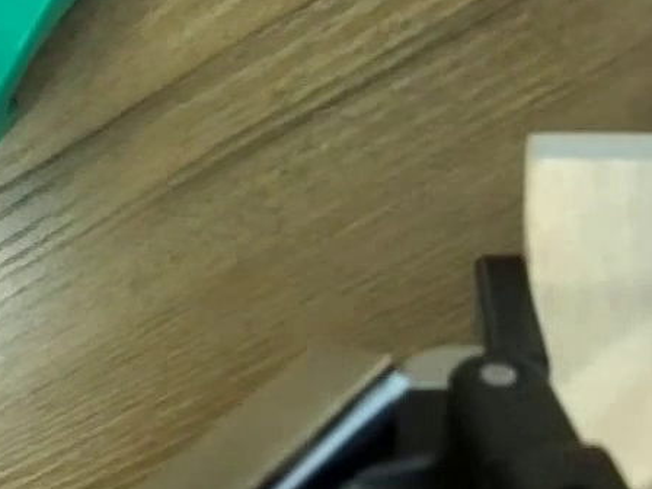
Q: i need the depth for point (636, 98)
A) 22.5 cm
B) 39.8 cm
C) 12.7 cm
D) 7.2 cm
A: A
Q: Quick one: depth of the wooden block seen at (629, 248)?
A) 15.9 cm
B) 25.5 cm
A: A
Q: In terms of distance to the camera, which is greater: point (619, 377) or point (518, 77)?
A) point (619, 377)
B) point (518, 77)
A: B
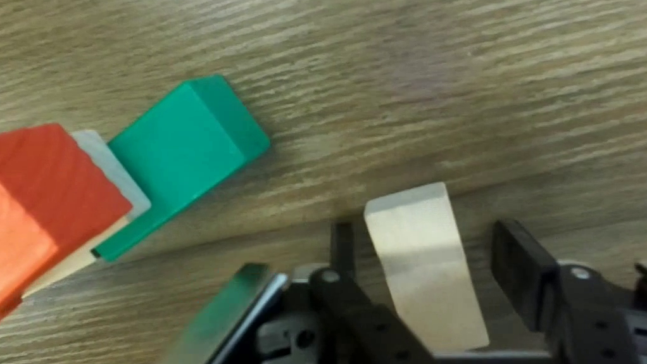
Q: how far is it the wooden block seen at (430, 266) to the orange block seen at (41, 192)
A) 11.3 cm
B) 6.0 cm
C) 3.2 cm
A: A
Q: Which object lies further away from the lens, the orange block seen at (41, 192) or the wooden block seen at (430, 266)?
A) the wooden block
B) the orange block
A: A
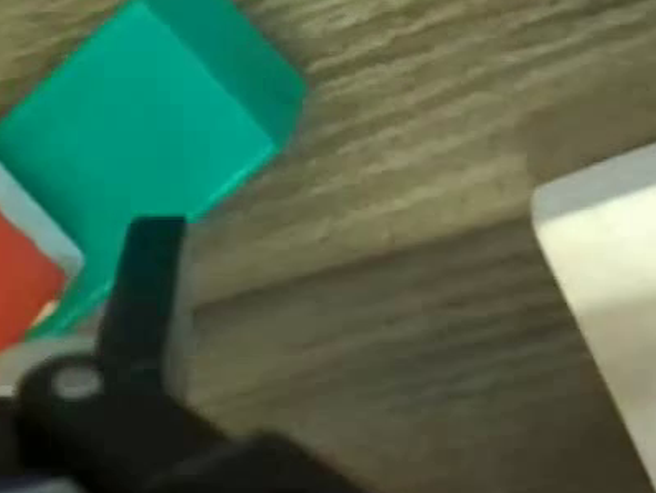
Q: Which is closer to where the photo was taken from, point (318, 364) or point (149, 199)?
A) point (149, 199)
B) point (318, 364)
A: A
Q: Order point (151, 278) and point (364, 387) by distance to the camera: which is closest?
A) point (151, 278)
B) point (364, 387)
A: A
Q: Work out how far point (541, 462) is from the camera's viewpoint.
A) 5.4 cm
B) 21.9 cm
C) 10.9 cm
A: B
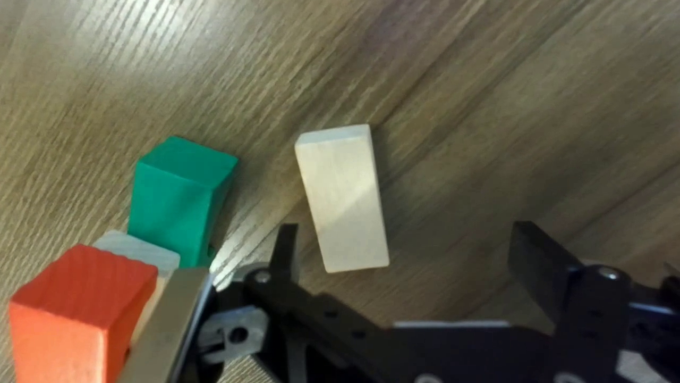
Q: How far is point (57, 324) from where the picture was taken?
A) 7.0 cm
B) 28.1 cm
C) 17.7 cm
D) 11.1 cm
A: D
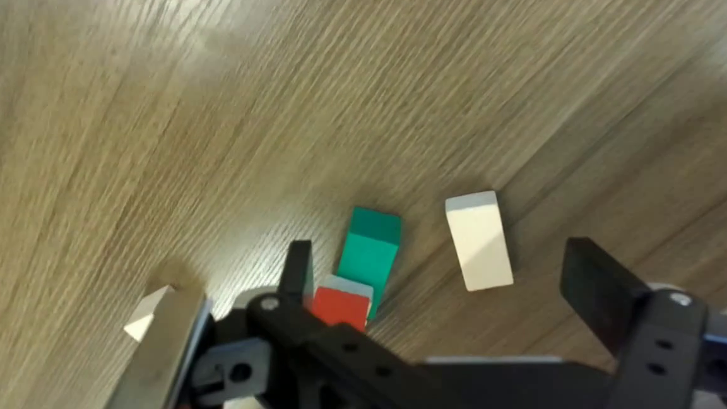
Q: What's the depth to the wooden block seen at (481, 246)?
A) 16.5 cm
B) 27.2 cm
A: B
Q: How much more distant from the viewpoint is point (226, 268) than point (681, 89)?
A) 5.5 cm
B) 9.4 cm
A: B
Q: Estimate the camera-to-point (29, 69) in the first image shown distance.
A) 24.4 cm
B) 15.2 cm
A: A
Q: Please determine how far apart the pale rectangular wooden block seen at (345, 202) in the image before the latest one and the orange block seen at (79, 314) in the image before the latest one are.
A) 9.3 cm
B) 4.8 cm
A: A
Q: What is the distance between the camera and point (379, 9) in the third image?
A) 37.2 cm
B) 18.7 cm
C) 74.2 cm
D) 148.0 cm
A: B
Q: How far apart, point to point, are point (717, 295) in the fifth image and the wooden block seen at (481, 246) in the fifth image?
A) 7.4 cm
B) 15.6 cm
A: B
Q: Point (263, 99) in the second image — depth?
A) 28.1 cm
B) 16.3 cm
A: B
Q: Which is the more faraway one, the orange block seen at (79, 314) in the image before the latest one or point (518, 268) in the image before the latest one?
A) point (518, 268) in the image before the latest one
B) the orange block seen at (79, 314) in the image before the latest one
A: A
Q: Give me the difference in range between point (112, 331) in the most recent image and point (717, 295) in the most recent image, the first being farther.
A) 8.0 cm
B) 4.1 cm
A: A
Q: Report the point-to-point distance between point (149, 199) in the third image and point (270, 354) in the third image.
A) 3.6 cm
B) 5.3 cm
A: B
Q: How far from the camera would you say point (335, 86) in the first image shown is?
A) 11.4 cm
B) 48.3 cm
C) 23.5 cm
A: C
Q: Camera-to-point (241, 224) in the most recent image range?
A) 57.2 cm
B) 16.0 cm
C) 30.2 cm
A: C
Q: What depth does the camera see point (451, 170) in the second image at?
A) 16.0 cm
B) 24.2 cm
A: A
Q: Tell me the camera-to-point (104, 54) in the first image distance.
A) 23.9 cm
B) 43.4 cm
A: A
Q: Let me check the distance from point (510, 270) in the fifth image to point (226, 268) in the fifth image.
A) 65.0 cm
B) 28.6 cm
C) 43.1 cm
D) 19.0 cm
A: D
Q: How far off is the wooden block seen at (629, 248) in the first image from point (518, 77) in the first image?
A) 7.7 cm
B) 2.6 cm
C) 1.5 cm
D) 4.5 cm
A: A
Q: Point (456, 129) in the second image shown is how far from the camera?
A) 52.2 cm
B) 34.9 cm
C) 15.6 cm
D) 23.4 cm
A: C
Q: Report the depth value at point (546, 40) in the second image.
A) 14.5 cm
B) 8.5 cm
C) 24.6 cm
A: A
